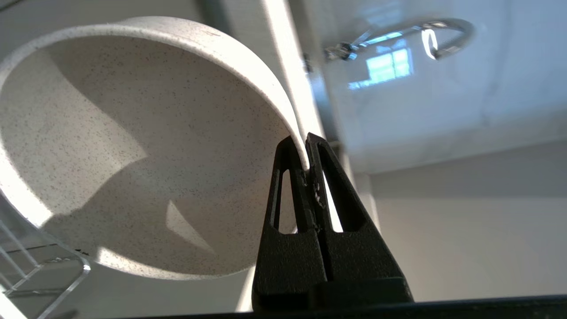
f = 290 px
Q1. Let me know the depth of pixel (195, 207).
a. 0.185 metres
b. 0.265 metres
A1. a. 0.185 metres

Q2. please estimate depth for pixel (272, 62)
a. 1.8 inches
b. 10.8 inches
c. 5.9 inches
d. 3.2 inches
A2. b. 10.8 inches

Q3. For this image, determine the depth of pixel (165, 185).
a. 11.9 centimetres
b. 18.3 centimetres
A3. b. 18.3 centimetres

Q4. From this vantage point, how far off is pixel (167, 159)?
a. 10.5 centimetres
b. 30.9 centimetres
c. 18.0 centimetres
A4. c. 18.0 centimetres

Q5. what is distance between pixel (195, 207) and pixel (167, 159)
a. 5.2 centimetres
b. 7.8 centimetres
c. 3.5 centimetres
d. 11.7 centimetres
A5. c. 3.5 centimetres

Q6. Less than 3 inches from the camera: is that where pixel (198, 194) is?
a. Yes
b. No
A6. b. No

